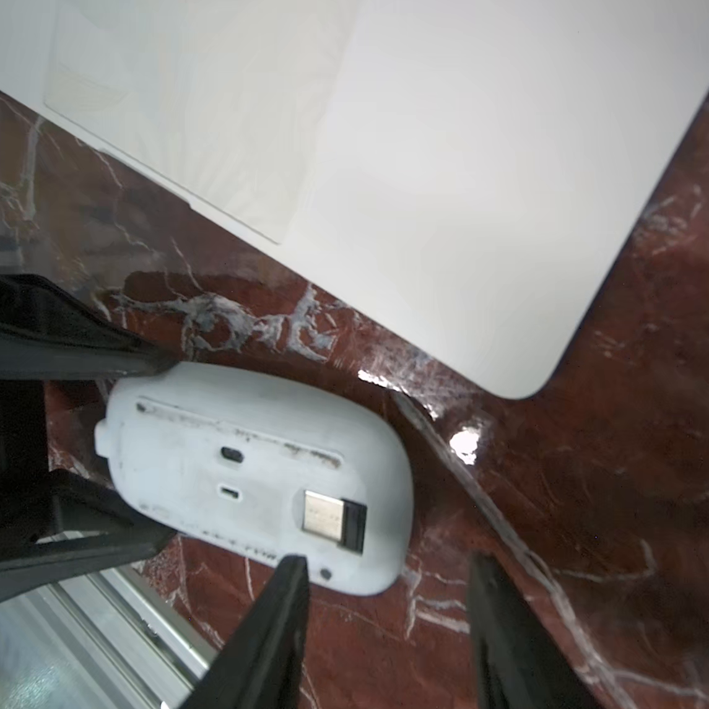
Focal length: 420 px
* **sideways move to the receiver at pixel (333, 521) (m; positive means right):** -0.015
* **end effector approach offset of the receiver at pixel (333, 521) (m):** 0.020
